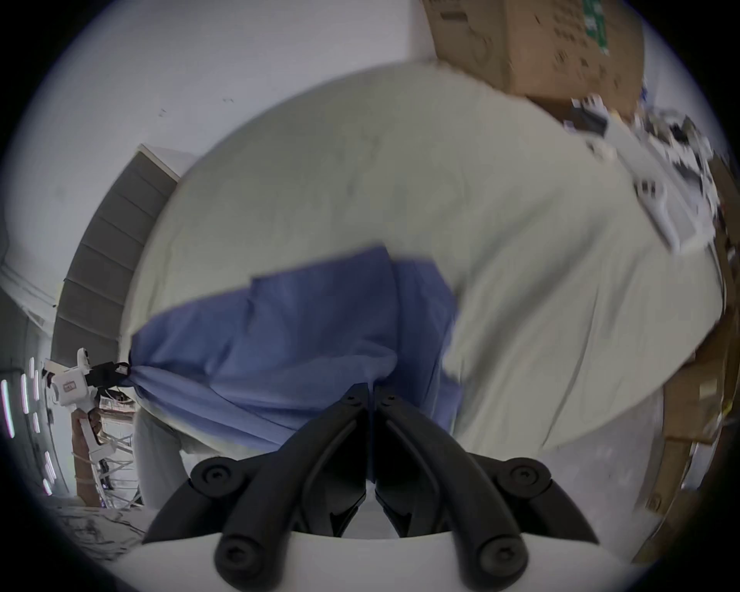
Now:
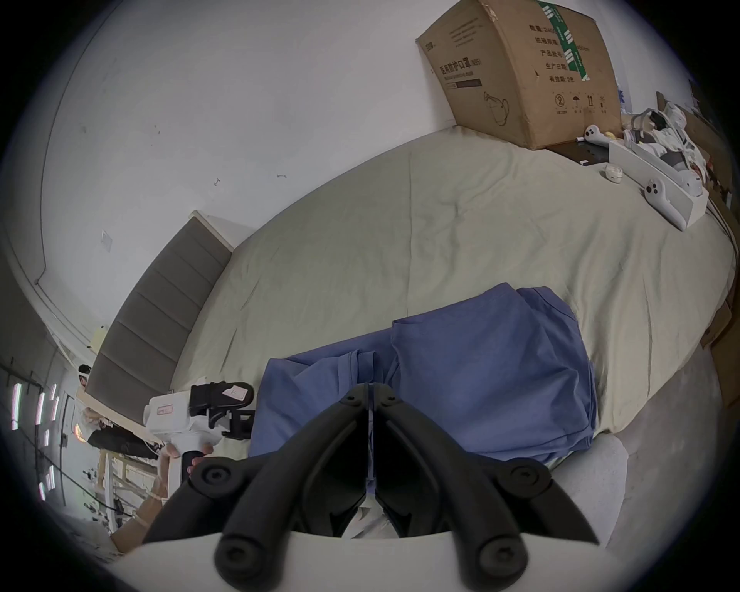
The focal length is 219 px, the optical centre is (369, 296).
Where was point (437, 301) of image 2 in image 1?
[308, 261]
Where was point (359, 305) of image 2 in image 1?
[244, 254]
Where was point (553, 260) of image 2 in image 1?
[469, 230]
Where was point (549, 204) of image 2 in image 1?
[496, 157]
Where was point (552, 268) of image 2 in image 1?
[461, 239]
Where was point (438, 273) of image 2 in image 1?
[321, 225]
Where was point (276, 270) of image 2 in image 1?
[199, 207]
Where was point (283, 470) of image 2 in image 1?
on the gripper
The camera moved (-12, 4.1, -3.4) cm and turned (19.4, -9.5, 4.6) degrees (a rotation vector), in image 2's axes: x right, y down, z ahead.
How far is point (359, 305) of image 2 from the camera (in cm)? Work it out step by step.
In image 1: (244, 254)
Lens distortion: too large to triangulate
Estimated depth ≈ 35.4 cm
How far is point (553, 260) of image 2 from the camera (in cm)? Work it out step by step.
In image 1: (469, 230)
Lens distortion: too large to triangulate
Estimated depth ≈ 22.9 cm
